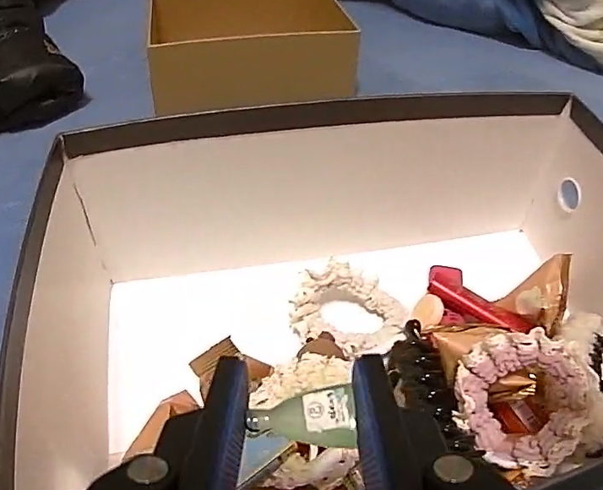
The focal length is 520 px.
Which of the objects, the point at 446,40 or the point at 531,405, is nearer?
the point at 531,405

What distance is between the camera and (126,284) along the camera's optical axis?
32.8 cm

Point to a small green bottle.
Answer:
[315,416]

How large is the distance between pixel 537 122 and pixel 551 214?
2.70 inches

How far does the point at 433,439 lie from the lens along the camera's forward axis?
89 mm

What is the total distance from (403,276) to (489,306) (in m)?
0.062

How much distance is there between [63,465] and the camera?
0.184m

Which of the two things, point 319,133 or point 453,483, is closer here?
point 453,483

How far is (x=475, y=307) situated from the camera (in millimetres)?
299

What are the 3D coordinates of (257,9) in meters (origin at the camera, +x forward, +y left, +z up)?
(0.571, 0.053, 0.279)

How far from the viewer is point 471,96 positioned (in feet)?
0.908

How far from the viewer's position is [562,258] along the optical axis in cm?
28.3

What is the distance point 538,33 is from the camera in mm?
589

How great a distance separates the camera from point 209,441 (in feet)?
0.292

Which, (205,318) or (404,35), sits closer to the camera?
(205,318)

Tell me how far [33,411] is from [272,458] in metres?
0.102

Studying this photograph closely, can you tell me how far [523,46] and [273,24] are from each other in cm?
33.2

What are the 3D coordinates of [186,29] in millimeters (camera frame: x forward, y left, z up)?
(574, 138, 258)
